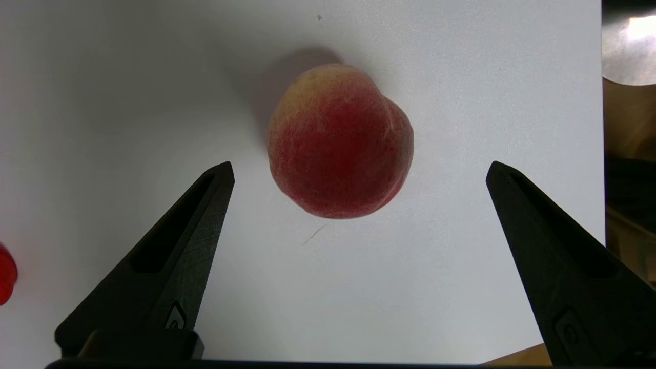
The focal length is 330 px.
Input: If you measured straight from the spot at column 320, row 243 to the peach at column 339, row 141 with a ruler, what would you get? Give it in cm.
Output: 11.7 centimetres
Input: The spot at column 531, row 266 from the spot at column 348, row 282, distance? Give it in cm.
Output: 17.0 centimetres
Input: Which is nearer in depth, the peach at column 339, row 141 or the spot at column 348, row 282?
Output: The peach at column 339, row 141
Input: Say how much deeper the spot at column 590, row 150 sits than the spot at column 531, row 266. Give it in cm.
Output: 13.6 centimetres
Input: What's the distance from my viewpoint to the spot at column 440, row 202? Give it in cm.
Output: 23.0 centimetres
Input: From the camera, how far is the spot at column 320, row 243? Give it in cm.
Output: 23.3 centimetres
